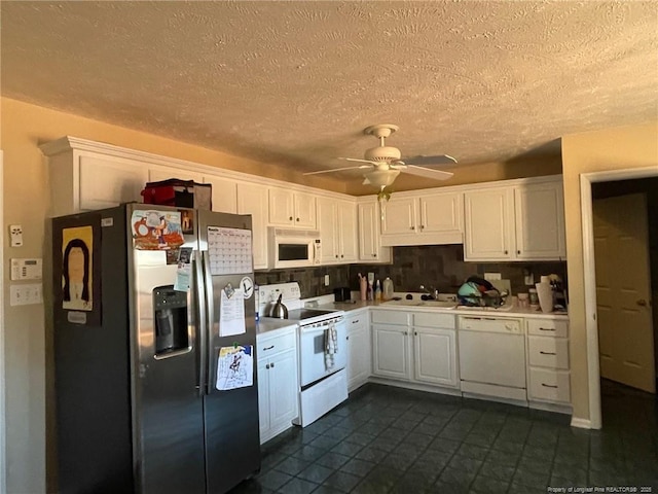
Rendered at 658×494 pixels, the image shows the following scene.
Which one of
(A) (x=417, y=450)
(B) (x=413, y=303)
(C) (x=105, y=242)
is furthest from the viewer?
(B) (x=413, y=303)

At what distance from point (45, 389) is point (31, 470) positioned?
0.46m

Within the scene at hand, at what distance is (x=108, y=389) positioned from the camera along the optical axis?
7.26ft

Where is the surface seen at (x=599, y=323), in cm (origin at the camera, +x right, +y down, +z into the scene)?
(305, 86, 467)

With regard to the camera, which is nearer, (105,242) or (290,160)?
(105,242)

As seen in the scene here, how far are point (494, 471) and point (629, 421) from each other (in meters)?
1.60

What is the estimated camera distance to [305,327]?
3.67 metres

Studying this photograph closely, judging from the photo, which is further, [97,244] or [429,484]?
[429,484]

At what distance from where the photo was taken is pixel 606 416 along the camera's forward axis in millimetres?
3645

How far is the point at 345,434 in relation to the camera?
3.42 meters

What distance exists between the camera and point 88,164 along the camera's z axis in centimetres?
250

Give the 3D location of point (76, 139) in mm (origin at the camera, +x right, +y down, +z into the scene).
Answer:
(-1458, -621, 2398)

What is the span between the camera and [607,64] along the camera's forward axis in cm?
216

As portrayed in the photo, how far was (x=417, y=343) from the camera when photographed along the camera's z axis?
14.4ft

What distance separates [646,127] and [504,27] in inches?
87.1

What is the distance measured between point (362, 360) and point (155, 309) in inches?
112

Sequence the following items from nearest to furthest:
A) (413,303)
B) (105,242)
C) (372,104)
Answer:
(105,242) → (372,104) → (413,303)

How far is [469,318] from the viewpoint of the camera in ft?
13.5

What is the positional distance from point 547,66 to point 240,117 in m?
1.89

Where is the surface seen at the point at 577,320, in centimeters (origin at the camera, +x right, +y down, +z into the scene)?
(206, 61, 344)

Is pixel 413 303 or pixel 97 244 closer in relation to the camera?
pixel 97 244

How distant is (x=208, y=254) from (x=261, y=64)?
1120 millimetres

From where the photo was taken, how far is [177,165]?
301cm
